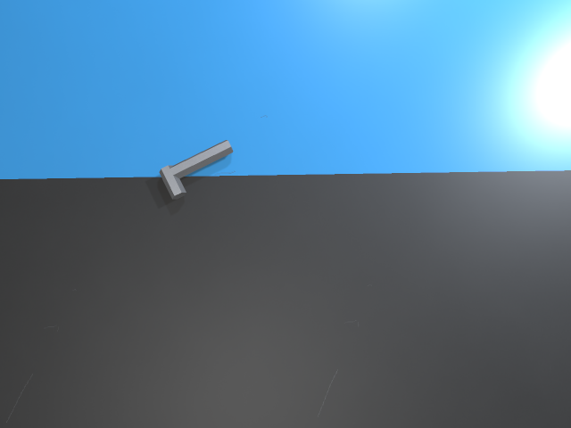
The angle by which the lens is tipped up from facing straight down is 13°.
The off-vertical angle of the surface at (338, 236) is 90°.
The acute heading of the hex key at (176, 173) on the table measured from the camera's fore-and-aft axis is 62°.
